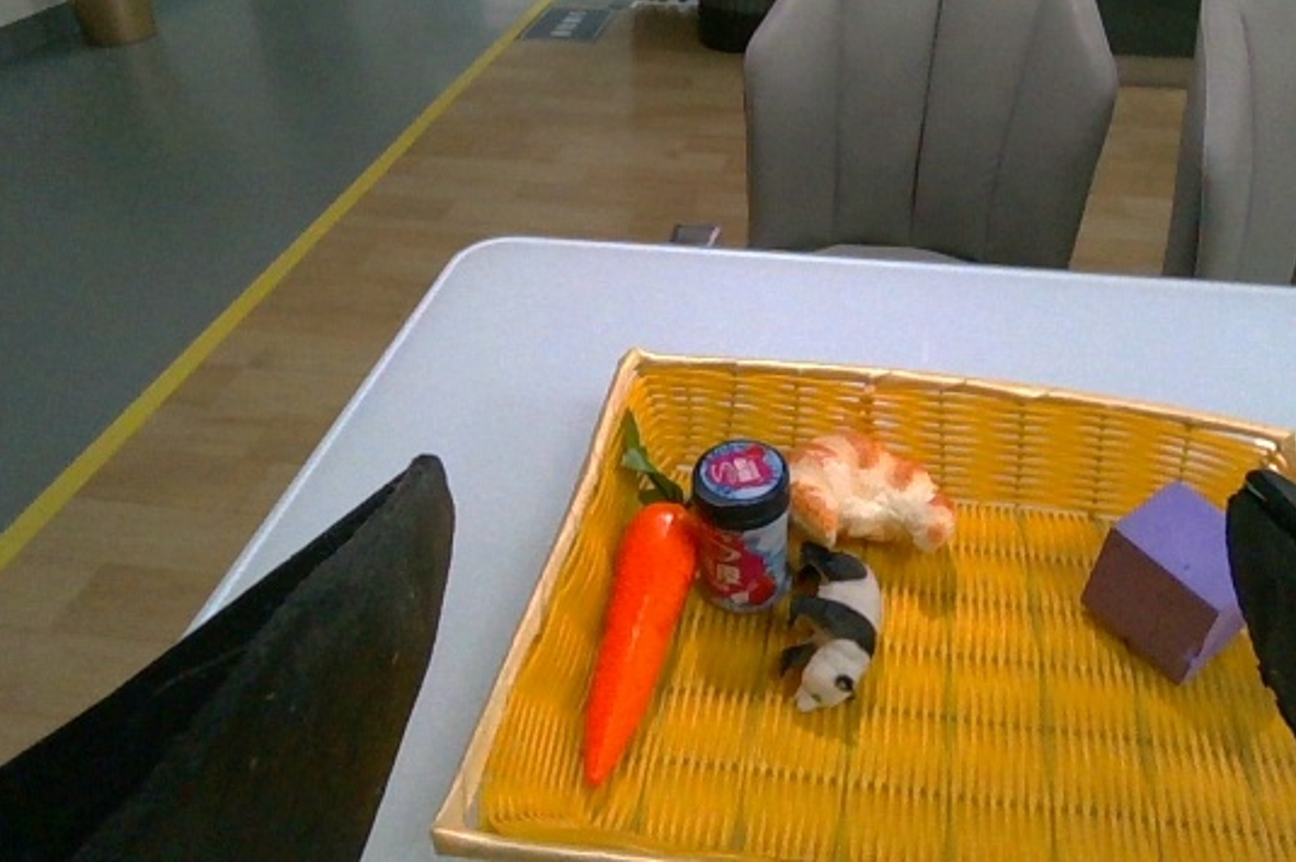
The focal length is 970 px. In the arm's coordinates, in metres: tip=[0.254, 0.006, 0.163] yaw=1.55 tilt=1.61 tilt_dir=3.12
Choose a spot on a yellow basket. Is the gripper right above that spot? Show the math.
Yellow basket: pixel (553, 596)
Where the gripper would land: below the picture
Offset right in the picture ~ -0.085 m
Offset up in the picture ~ 0.234 m
Picture right, in the arm's axes = (cos(yaw), sin(yaw)) = (cos(1.55), sin(1.55)) = (0.021, 1.000)
Picture up, in the arm's axes = (-sin(yaw), cos(yaw)) = (-1.000, 0.021)
Move = offset right * picture right + offset up * picture up = -0.085 * (0.021, 1.000) + 0.234 * (-1.000, 0.021) = (-0.236, -0.080) m
New position = tip + move = (0.254, 0.006) + (-0.236, -0.080) = (0.018, -0.074) m
Distance to move = sqrt((-0.236)**2 + (-0.080)**2) = 0.249 m
Lined up (within 0.02 m)? 0.249 >= 0.02, so no
